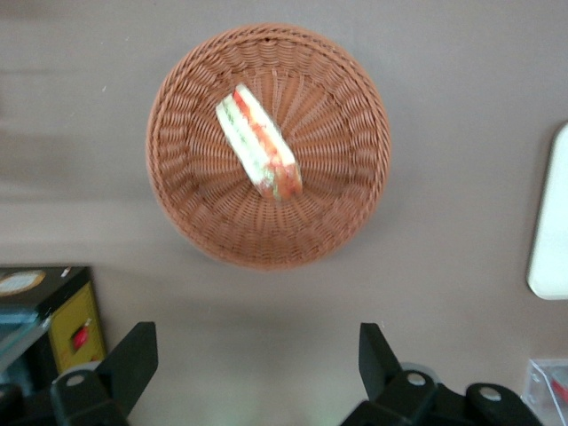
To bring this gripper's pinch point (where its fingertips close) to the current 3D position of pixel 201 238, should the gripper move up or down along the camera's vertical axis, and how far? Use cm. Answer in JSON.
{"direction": "up", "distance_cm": 2.6}

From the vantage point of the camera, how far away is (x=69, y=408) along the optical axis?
0.091m

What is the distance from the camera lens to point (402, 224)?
49.7cm

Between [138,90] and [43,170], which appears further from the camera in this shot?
[43,170]

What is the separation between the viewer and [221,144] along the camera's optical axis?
44.3cm

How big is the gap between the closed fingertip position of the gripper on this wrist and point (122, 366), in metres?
0.064

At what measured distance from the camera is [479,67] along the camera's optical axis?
436 millimetres

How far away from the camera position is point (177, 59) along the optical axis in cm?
43.0

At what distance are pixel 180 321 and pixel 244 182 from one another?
250 mm

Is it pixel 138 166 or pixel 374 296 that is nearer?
pixel 138 166

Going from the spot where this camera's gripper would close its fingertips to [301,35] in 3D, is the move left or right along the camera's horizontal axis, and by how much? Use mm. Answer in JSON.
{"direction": "right", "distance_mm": 28}

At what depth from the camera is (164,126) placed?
0.409 meters

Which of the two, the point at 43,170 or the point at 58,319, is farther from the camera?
the point at 43,170

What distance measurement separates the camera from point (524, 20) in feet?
1.382

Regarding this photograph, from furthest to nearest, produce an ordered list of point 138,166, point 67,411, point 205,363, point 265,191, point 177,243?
point 205,363
point 177,243
point 138,166
point 265,191
point 67,411

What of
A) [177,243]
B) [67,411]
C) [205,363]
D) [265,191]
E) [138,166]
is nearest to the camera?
[67,411]

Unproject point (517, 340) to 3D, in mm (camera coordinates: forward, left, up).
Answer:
(556, -376, -199)

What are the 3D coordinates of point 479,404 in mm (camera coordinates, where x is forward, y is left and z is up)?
(91, -52, -50)

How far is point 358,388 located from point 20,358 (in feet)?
1.584

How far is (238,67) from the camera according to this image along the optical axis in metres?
0.416

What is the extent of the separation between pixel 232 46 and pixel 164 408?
580 mm

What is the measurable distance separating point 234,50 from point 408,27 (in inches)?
8.53

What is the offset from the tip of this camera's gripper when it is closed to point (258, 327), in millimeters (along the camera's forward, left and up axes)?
(380, 32, -121)

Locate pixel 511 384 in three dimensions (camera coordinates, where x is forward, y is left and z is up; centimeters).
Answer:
(58.1, -38.2, -28.4)

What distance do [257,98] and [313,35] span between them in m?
0.101

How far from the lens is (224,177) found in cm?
46.0

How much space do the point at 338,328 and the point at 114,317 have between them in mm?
354
